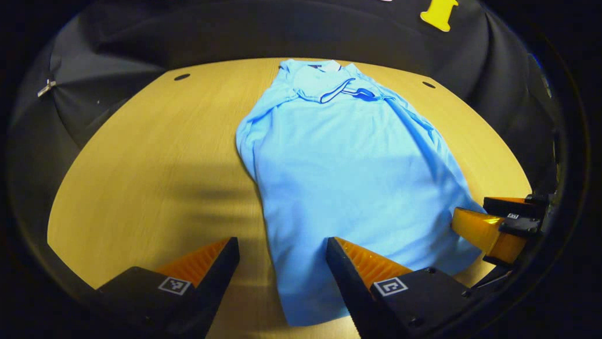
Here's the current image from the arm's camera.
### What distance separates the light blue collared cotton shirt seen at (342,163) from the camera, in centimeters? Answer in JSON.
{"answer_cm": 22.0}

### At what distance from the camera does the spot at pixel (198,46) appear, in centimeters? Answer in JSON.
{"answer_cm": 40.3}

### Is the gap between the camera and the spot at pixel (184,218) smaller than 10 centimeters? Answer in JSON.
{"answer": false}

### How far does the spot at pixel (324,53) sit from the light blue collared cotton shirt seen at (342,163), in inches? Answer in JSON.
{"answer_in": 20.8}

